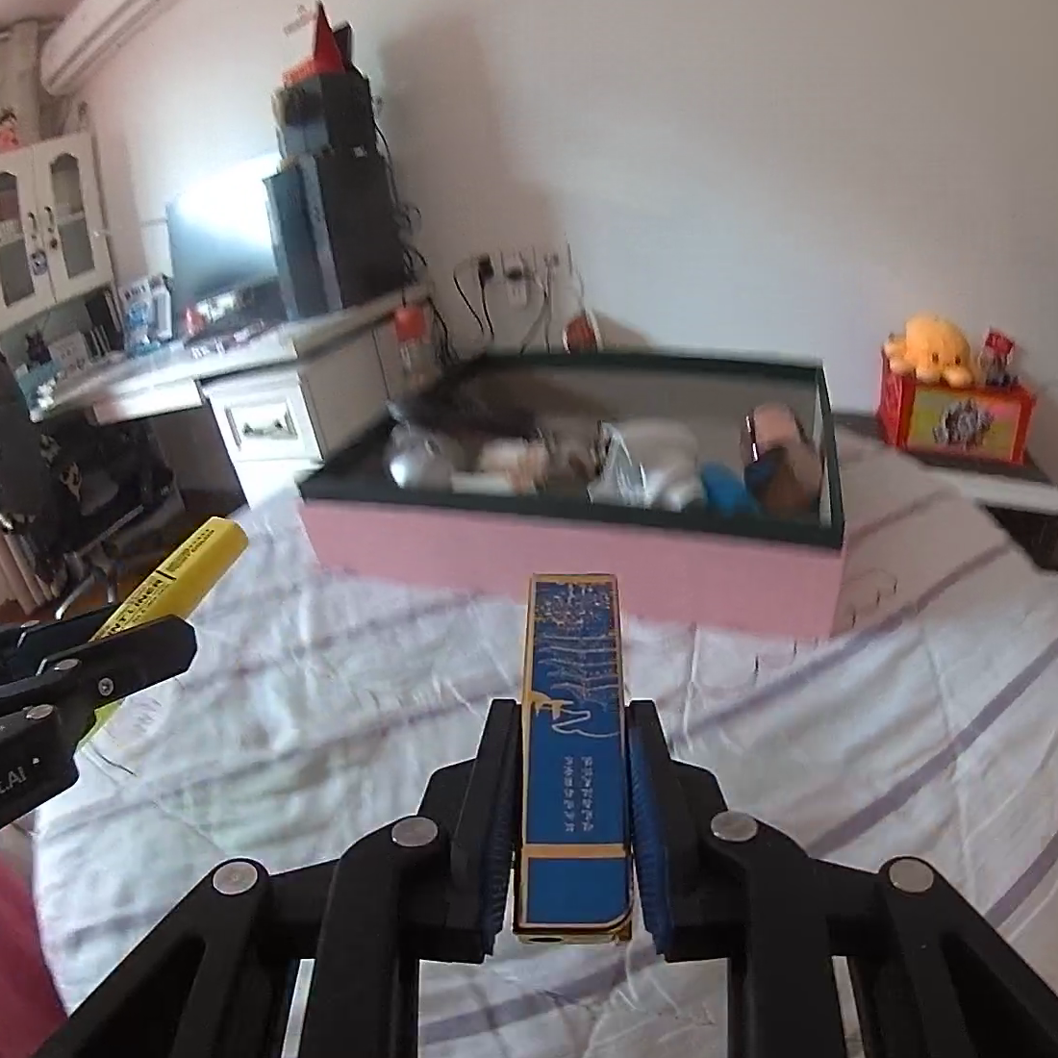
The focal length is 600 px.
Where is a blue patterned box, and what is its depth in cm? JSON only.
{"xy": [576, 878], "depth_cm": 8.4}
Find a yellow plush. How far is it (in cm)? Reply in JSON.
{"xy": [934, 348], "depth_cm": 94.9}
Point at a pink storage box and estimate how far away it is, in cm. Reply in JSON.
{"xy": [758, 574], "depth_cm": 23.7}
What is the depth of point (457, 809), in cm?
8.5
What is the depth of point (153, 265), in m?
1.563
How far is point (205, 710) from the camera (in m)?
0.238
